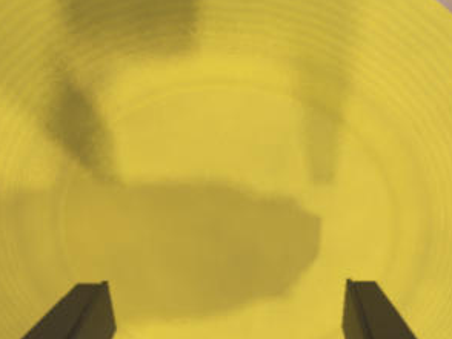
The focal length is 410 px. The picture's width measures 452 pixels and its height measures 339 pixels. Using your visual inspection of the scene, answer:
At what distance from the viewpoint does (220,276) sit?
0.543 ft

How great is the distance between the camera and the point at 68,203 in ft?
0.512

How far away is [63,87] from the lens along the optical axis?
13.1 cm

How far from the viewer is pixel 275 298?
168 mm

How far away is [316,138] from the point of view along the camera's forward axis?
136 millimetres

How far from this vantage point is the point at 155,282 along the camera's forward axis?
0.170 m

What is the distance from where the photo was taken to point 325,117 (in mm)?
132

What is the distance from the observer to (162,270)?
16.7 centimetres

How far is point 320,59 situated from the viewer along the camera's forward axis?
0.119 m
